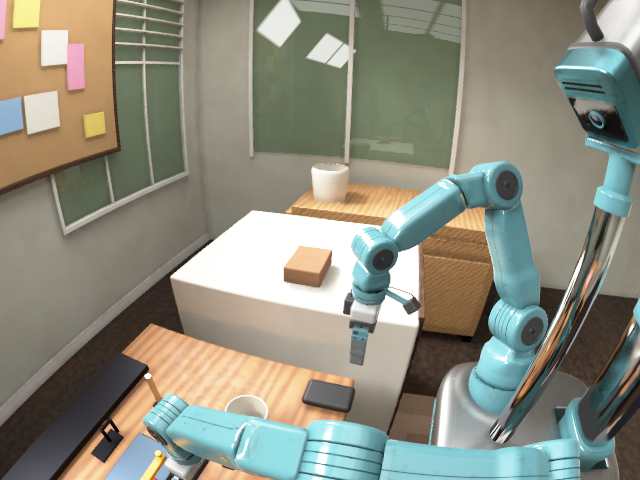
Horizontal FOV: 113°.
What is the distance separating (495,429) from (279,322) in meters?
0.725

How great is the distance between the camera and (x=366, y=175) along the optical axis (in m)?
2.756

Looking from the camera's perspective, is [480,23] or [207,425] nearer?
[207,425]

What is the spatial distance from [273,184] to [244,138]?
1.713ft

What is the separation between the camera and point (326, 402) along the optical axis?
80.5 centimetres

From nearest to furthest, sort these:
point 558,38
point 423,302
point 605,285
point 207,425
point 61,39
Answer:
point 207,425 → point 423,302 → point 61,39 → point 558,38 → point 605,285

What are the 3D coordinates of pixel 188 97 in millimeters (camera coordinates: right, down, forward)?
(-1242, -1345, 2697)

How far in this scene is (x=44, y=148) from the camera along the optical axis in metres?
1.351

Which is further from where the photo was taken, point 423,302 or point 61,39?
point 61,39

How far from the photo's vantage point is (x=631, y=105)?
0.208 meters

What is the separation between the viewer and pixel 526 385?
45.4 cm

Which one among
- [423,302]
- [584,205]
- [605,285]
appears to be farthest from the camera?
[605,285]

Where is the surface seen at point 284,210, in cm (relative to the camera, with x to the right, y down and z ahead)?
(-34.2, -28.4, 310.7)

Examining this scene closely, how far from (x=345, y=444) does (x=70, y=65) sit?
88.68 inches

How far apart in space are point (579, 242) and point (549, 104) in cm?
133.0

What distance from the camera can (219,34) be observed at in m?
2.518

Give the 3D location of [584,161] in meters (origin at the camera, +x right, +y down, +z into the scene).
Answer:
(2.312, -0.686, 2.125)

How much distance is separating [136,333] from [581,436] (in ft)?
8.182

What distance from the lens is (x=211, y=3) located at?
2.393 meters

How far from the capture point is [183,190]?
291.5 centimetres

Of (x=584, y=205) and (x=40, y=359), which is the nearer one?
(x=40, y=359)

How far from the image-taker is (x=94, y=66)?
154.3 cm

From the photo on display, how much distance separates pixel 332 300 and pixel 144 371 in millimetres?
647
